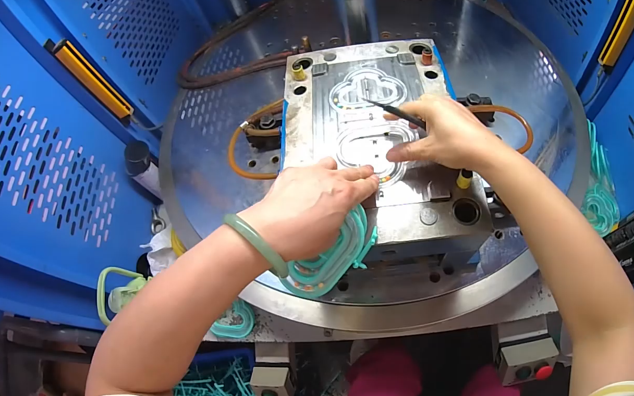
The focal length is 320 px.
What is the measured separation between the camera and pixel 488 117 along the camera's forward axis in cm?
57.1

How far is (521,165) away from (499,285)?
11.30 inches

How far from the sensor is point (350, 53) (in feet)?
1.622

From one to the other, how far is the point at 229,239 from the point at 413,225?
20.7 cm

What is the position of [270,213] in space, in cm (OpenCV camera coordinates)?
(-3.8, 1.2, 26.0)

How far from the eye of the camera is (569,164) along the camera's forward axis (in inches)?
19.77

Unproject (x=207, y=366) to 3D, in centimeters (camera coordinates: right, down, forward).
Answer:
(-38.0, 54.6, 91.2)

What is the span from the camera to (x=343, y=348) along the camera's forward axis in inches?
41.04

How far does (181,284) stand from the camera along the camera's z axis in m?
0.229

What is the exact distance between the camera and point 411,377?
1.853ft

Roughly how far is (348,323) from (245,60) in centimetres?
74.0

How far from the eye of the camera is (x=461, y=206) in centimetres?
34.7

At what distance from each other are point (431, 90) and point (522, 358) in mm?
543

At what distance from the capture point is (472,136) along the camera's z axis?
0.917ft

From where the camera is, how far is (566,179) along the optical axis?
0.490 meters

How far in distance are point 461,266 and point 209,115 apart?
0.670m

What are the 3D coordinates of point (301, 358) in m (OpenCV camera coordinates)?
(-0.068, 0.599, 1.098)
